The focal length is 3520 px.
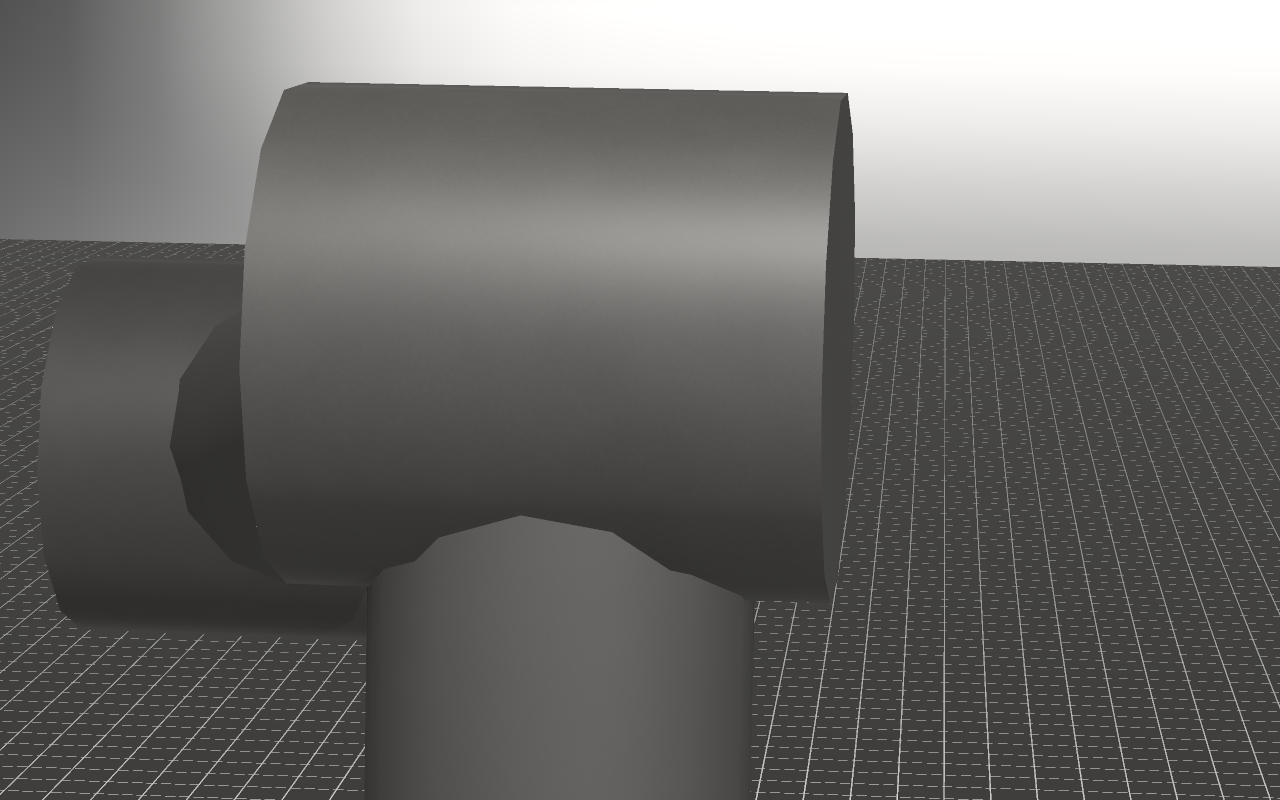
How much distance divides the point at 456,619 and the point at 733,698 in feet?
0.199

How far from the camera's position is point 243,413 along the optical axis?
2.247ft

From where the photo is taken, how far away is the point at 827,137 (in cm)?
68.9

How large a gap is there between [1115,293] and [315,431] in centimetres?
385.9

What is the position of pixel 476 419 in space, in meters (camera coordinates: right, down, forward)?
(-0.032, 0.004, 0.680)

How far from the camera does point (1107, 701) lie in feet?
7.448

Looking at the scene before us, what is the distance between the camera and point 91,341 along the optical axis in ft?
3.091

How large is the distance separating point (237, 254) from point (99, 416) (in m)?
3.893

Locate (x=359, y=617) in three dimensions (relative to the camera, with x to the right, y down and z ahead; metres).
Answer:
(-0.076, 0.059, 0.950)

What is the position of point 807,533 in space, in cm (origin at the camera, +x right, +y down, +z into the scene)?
(3.3, 2.6, 68.5)

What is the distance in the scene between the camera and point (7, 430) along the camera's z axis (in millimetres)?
3294

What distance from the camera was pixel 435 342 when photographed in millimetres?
677

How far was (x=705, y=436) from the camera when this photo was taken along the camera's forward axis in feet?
2.215

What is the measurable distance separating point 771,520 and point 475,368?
6.5 cm

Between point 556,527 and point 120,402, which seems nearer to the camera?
point 556,527

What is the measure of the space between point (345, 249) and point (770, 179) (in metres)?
0.083

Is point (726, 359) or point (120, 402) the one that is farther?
point (120, 402)

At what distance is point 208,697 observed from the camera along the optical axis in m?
2.250

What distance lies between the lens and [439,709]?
2.298ft

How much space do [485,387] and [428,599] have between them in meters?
0.050
